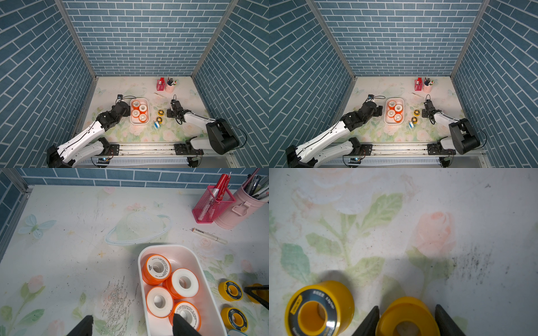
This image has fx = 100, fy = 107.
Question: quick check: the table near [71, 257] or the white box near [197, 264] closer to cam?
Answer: white box

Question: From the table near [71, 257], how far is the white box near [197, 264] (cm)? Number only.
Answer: 37

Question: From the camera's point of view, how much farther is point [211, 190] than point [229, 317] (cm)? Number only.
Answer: 11

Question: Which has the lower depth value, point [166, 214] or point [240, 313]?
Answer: point [240, 313]

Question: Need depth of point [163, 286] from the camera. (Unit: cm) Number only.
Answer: 28

